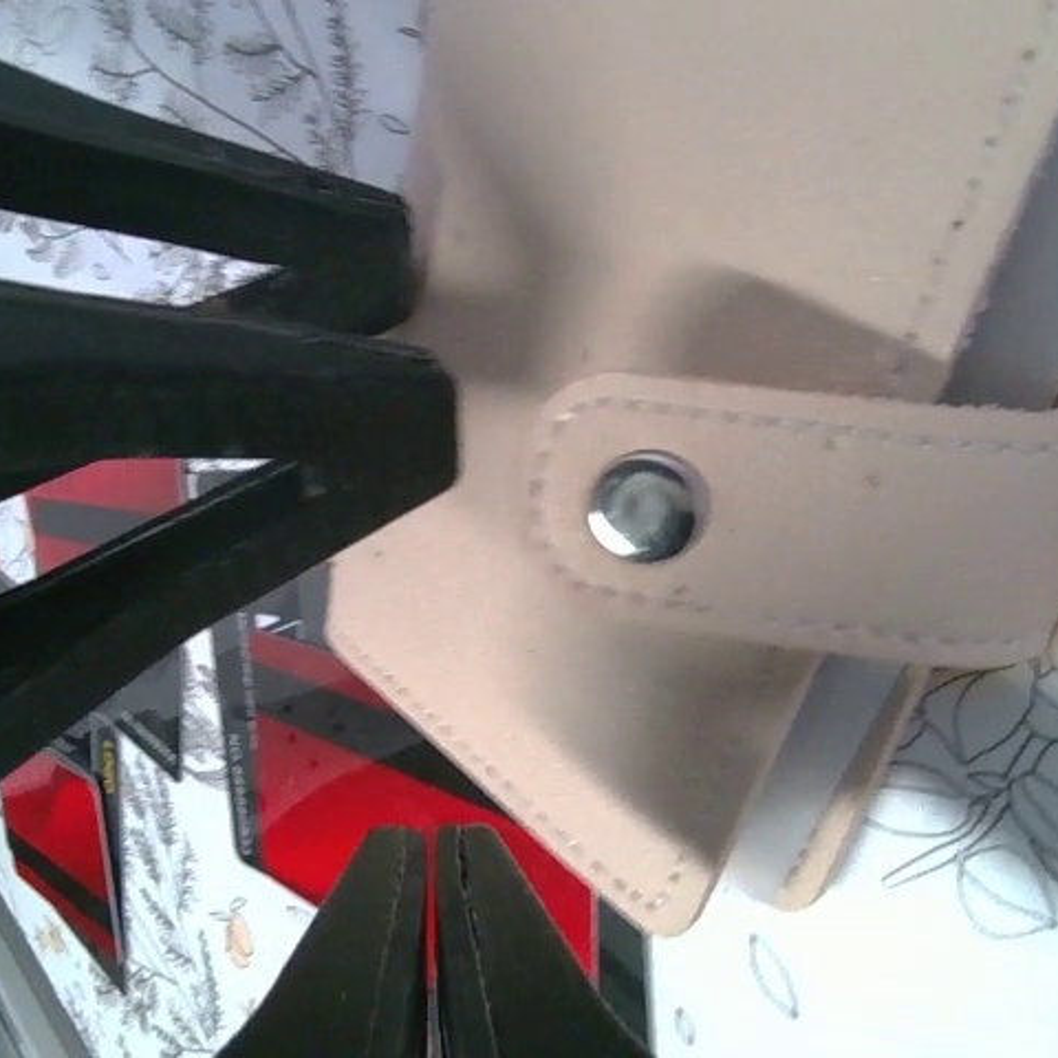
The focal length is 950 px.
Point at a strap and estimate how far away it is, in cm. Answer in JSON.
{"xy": [968, 483], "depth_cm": 7.4}
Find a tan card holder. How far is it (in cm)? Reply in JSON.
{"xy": [721, 181], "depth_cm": 8.5}
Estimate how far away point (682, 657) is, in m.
0.10
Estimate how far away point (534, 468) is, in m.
0.09
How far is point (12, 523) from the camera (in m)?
0.28
